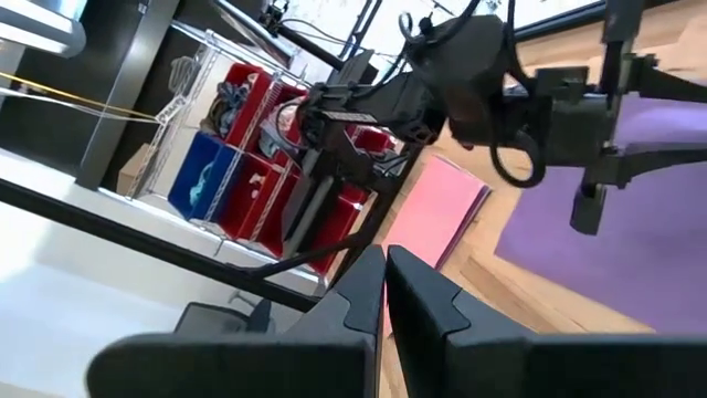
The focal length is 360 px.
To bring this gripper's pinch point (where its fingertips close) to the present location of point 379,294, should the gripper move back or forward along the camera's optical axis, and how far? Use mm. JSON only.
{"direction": "back", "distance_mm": 36}

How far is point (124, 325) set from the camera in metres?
2.53

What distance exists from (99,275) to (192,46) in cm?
191.7

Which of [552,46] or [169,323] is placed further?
[169,323]

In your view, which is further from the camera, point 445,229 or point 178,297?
point 178,297

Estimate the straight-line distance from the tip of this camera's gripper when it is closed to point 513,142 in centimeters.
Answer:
22.5

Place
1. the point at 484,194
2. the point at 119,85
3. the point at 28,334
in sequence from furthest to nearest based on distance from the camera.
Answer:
the point at 119,85 → the point at 28,334 → the point at 484,194

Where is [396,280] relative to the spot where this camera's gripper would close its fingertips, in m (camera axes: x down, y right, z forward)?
(0.001, -0.001, -0.021)

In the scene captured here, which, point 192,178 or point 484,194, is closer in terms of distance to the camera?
point 484,194

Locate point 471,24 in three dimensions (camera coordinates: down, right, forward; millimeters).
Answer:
(-128, 84, 260)

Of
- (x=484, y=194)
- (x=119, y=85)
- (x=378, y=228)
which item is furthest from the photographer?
(x=119, y=85)

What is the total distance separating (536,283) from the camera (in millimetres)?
405

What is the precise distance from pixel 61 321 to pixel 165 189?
1084 millimetres

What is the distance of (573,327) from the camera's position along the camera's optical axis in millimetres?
345

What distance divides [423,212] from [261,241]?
175.0 centimetres

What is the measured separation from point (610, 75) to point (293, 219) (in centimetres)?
112.2

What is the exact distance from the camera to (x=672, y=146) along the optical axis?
26.3cm

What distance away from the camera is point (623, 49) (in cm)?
24.1

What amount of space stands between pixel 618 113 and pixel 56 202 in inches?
35.24

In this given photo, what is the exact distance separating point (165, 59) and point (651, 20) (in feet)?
10.41

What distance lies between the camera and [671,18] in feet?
1.30

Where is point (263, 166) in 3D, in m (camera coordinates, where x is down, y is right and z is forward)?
(-0.216, -0.586, 2.273)

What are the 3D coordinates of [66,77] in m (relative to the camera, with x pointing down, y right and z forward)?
(-0.934, -2.205, 2.702)

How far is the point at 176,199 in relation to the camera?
2.29m

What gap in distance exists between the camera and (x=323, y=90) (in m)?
0.51

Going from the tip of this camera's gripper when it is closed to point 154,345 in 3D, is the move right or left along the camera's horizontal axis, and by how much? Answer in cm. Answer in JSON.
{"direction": "left", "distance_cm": 3.0}

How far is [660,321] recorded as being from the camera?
285 millimetres
